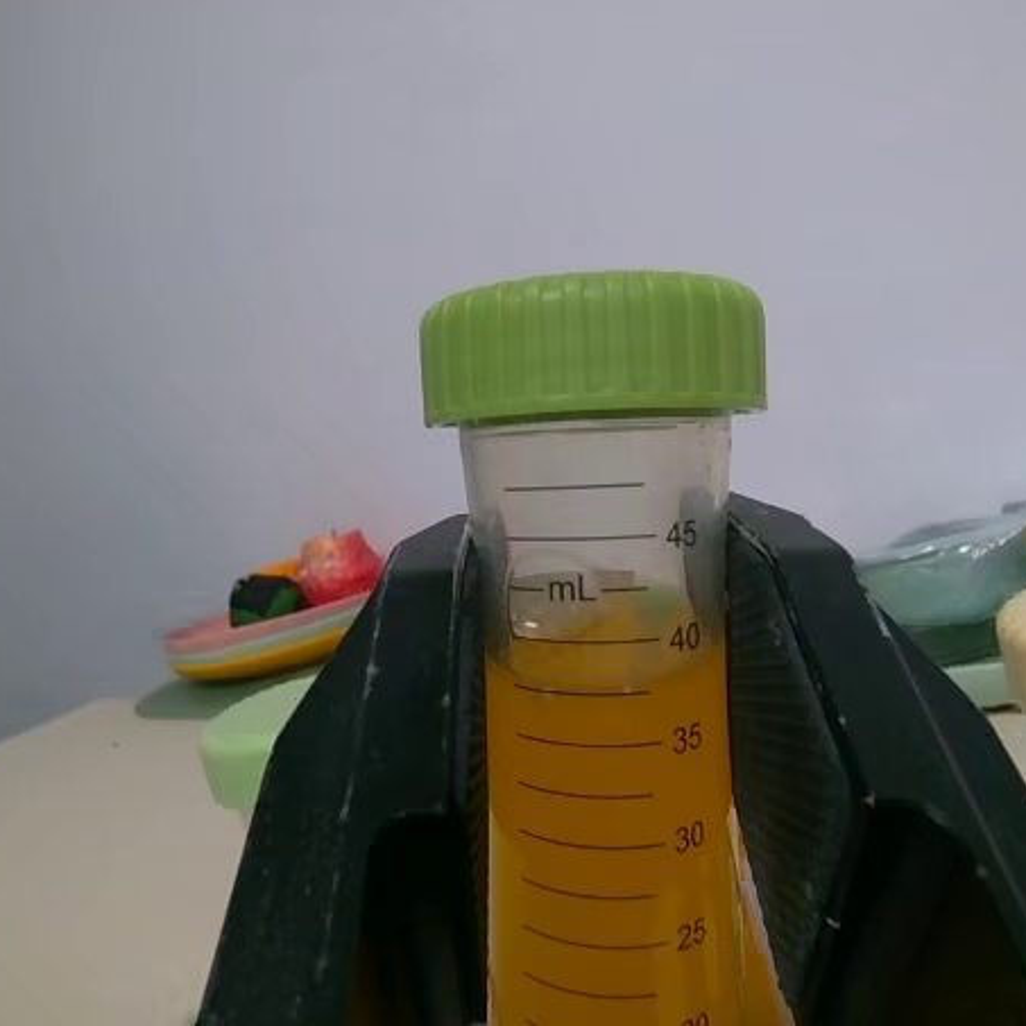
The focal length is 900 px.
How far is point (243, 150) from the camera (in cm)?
78.7
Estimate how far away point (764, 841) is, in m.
0.079
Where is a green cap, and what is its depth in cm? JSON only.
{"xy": [592, 340], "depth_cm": 7.3}
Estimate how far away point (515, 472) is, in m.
0.082
